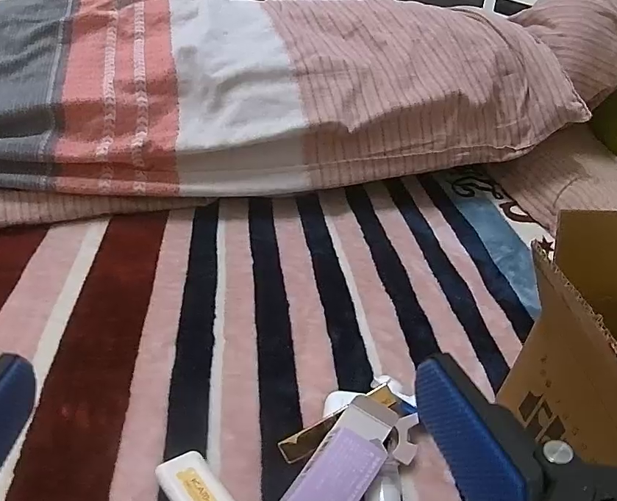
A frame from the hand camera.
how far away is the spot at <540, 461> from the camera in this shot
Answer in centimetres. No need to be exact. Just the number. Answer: 7
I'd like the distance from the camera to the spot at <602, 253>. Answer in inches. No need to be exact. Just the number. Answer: 12
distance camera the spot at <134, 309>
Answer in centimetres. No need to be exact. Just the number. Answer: 41
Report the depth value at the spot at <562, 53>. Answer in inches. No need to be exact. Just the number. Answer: 22
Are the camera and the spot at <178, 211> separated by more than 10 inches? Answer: yep
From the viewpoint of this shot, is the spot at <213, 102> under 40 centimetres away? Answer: nope
